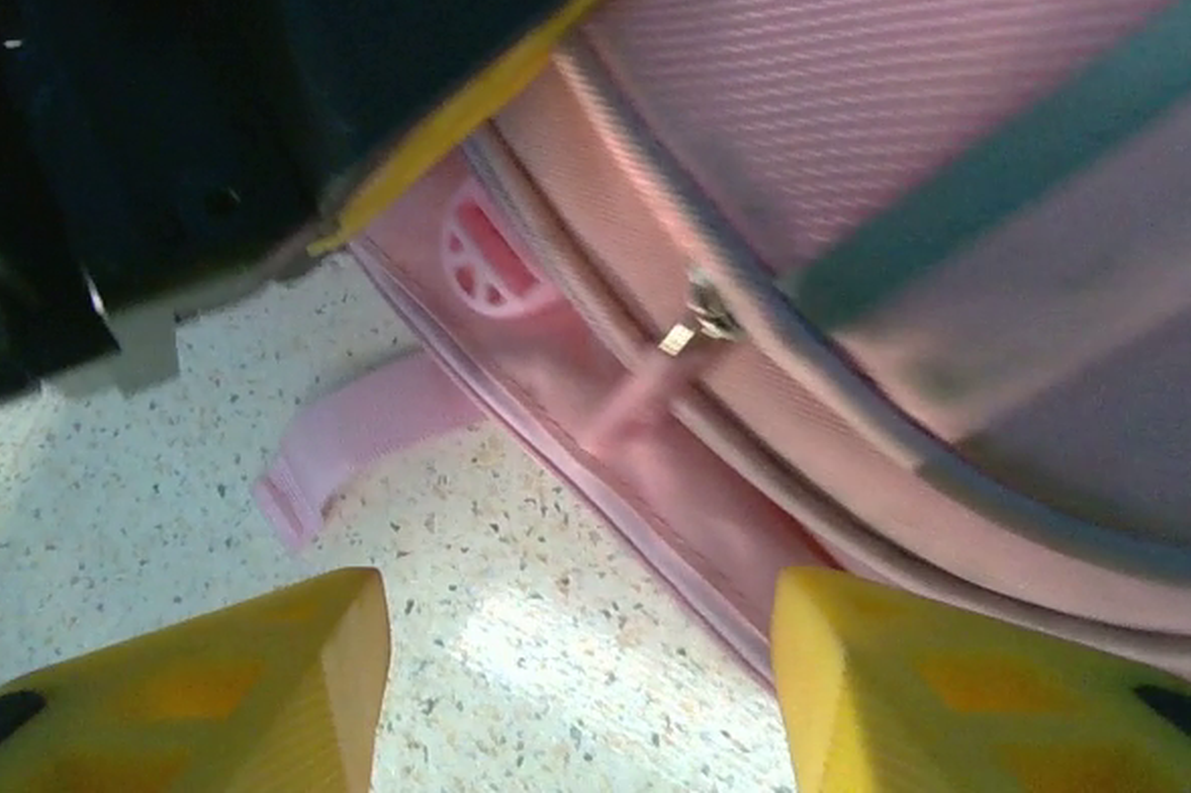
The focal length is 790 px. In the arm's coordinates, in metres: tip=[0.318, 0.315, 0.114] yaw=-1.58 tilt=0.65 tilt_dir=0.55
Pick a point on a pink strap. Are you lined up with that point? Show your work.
Pink strap: at (352, 439)
Where the gripper would land if lowered straight down: (735, 493)
Offset right in the image ≈ -0.108 m
Offset up in the image ≈ 0.010 m
Image right, in the arm's axes = (cos(yaw), sin(yaw)) = (cos(-1.58), sin(-1.58)) = (-0.009, -1.000)
Image up, in the arm's axes = (-sin(yaw), cos(yaw)) = (1.000, -0.009)
Move = offset right × image right + offset up × image up = -0.108 × (-0.009, -1.000) + 0.010 × (1.000, -0.009) = (0.011, 0.108) m
Goal = tip + move = (0.318, 0.315) + (0.011, 0.108) = (0.329, 0.423) m
Length of the move = √(0.011² + 0.108²) = 0.109 m
Lined up (within 0.02 m)? 0.109 ≥ 0.02, so no
